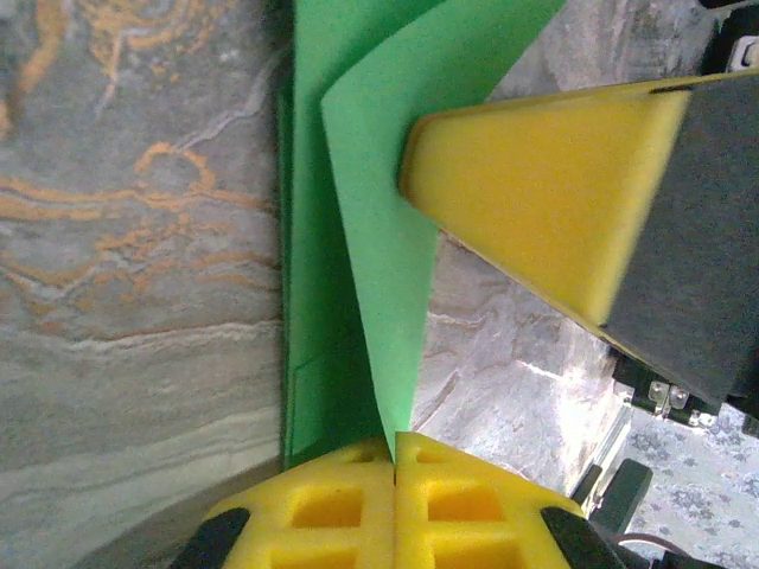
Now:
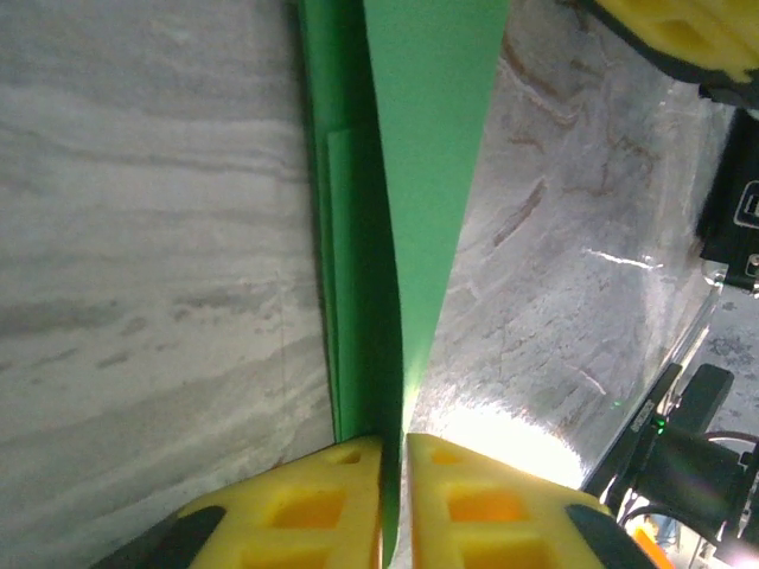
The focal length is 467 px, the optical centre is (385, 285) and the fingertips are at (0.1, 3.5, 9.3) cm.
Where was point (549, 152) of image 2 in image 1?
[461, 351]
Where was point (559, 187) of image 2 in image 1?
[471, 372]
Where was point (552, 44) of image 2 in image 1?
[462, 280]
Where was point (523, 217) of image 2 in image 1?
[438, 405]
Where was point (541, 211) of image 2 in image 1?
[455, 394]
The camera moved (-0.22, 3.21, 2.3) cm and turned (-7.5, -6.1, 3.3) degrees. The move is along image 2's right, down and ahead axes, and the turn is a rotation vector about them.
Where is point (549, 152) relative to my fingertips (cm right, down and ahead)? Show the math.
Match in image 1: (461, 351)
Lens distortion: small
Corrected for the turn = (461, 351) rotated by (7.5, 6.1, -3.3) degrees = (514, 284)
Shift in y = 284 - 152 = 132 px
Pixels from centre = 284 - 285 = -1 px
Depth = (focal length * move down - pixels from centre * move ahead) / shift = (467 * 3.21 - (-1) * 2.3) / 132 = (1499.07 - (-2.3)) / 132 = 1501.37 / 132 = 11.4 cm
Right of the camera = (x - centre x) * depth / focal length = (549 - 385) * 11.4 / 467 = 4.0 cm
Down from the camera = (y - centre y) * depth / focal length = (152 - 285) * 11.4 / 467 = -3.2 cm
From the fingertips = (right, down, depth) - fingertips = (4.0, -3.2, 11.4) - (0.1, 3.5, 9.3) = (3.9, -6.7, 2.1) cm
If I closed now, would that point be between the fingertips? no
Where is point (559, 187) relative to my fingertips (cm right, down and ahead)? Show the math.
Match in image 1: (471, 372)
Lens distortion: small
Corrected for the turn = (471, 372) rotated by (7.5, 6.1, -3.3) degrees = (525, 305)
Shift in y = 305 - 187 = 118 px
Pixels from centre = 305 - 285 = 20 px
Depth = (focal length * move down - pixels from centre * move ahead) / shift = (467 * 3.21 - 20 * 2.3) / 118 = (1499.07 - 46) / 118 = 1453.07 / 118 = 12.3 cm
Right of the camera = (x - centre x) * depth / focal length = (559 - 385) * 12.3 / 467 = 4.6 cm
Down from the camera = (y - centre y) * depth / focal length = (187 - 285) * 12.3 / 467 = -2.6 cm
From the fingertips = (right, down, depth) - fingertips = (4.6, -2.6, 12.3) - (0.1, 3.5, 9.3) = (4.5, -6.1, 3.0) cm
If I closed now, would that point be between the fingertips? no
